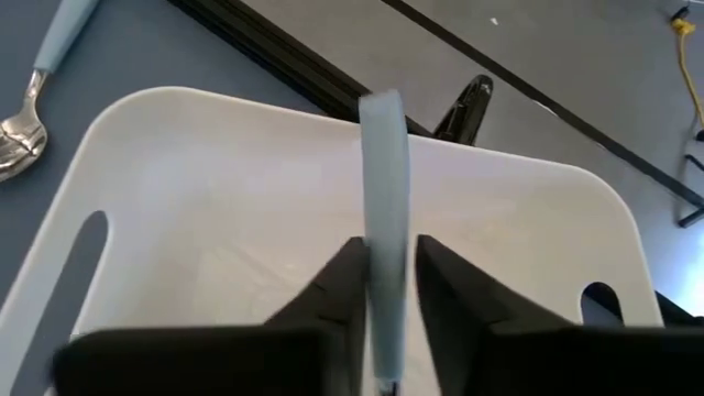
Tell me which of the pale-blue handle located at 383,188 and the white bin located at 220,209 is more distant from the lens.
The white bin.
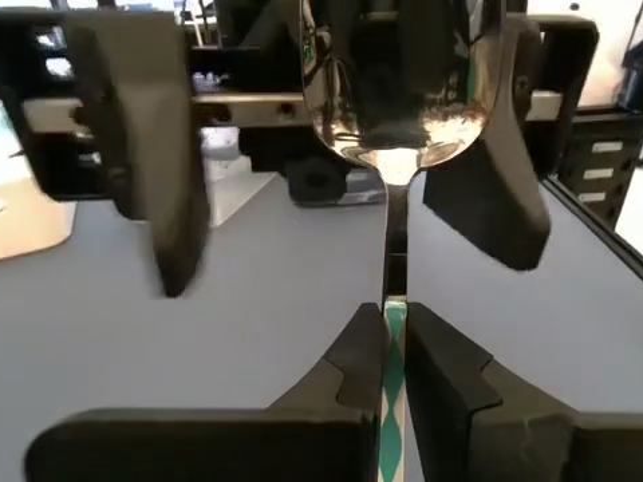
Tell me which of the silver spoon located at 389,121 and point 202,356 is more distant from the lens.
Point 202,356.
